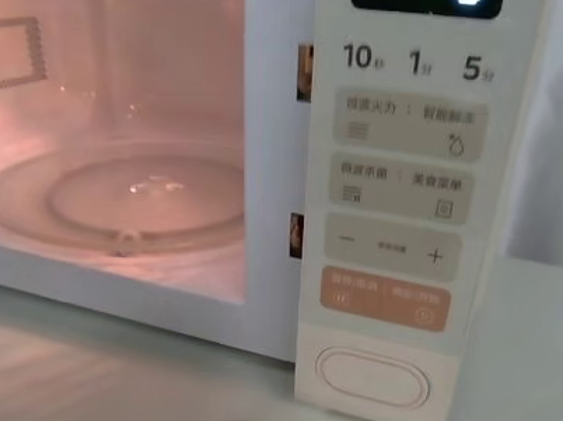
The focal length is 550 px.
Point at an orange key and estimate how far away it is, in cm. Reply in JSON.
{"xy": [391, 300], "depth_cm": 25.0}
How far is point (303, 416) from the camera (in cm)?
30.6
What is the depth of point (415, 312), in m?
0.250
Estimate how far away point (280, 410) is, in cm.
31.0
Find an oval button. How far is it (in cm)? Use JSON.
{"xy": [374, 376], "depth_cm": 27.3}
